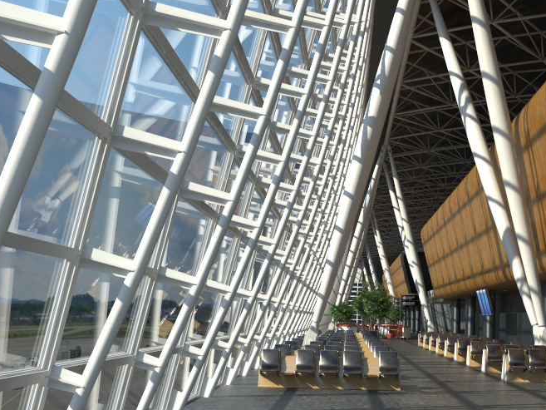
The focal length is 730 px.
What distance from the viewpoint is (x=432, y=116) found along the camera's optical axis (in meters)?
58.8

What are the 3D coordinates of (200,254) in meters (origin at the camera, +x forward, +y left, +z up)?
(11.73, 1.16, -0.78)

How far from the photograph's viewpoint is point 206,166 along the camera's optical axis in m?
10.8

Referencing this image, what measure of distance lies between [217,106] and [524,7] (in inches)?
1350

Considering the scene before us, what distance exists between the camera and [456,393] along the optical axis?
1570 centimetres

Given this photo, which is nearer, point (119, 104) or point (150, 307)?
point (119, 104)

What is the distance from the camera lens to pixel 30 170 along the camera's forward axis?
152 inches

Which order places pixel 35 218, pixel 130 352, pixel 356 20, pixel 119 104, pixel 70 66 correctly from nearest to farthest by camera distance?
1. pixel 70 66
2. pixel 35 218
3. pixel 119 104
4. pixel 130 352
5. pixel 356 20

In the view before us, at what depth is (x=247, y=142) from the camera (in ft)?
43.7

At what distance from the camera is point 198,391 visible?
14259mm

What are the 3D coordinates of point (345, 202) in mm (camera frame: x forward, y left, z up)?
(23888, -2317, 57)

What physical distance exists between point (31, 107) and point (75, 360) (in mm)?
3996

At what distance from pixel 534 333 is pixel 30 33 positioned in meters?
23.4

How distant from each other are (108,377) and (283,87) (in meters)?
5.75

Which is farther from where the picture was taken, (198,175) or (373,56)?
(373,56)

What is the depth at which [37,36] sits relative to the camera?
3.95 meters

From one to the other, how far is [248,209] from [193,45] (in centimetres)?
619

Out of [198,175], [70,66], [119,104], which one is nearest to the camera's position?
[70,66]

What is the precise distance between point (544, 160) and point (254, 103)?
11457 millimetres

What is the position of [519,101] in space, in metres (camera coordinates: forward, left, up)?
(55.06, -17.76, 7.26)

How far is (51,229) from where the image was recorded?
19.7ft

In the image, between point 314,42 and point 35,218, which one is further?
point 314,42

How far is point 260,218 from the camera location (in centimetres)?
1186
